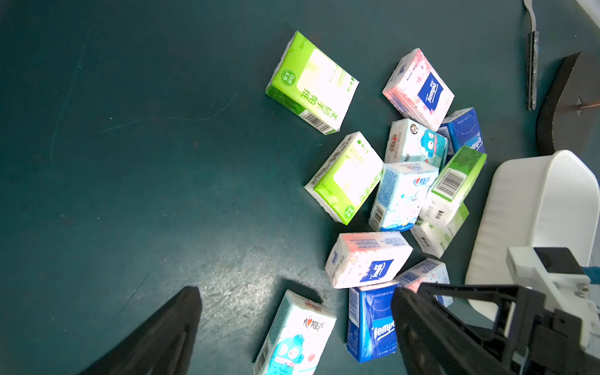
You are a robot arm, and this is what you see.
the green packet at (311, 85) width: 0.071 meters.
